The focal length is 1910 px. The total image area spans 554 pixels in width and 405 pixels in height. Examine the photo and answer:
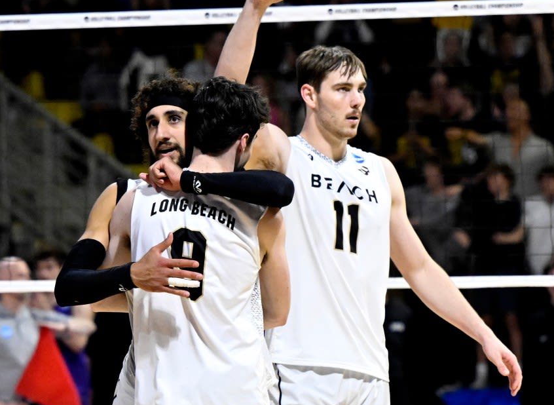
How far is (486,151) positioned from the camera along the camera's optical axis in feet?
52.6

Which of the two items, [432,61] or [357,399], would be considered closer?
[357,399]

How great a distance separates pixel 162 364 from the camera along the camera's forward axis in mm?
6416

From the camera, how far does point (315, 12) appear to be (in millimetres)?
11419

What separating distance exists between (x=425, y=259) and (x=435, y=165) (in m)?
6.15

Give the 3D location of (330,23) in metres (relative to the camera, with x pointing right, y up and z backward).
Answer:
(0.51, 1.69, -18.16)

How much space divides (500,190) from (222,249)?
9286mm

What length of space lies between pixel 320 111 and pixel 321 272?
0.91 metres

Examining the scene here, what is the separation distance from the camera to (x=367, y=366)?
8.36 meters

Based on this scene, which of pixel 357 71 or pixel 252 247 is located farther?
pixel 357 71

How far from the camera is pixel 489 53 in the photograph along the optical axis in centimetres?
1757

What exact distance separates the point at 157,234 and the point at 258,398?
2.15 feet

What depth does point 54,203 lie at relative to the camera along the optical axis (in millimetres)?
18077

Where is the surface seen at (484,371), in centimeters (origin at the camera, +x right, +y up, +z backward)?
(178, -145, -1642)

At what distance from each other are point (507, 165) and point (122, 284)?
9689mm

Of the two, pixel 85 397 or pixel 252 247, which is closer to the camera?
pixel 252 247

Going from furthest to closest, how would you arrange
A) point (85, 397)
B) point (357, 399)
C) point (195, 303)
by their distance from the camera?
1. point (85, 397)
2. point (357, 399)
3. point (195, 303)

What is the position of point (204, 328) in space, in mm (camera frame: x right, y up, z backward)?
(-241, -421, -6385)

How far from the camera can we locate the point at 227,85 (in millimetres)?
6782

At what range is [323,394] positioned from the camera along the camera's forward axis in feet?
26.9

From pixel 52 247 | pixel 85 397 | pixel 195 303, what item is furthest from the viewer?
pixel 52 247

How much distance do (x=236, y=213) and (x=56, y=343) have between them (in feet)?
25.3

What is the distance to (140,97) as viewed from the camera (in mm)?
7785
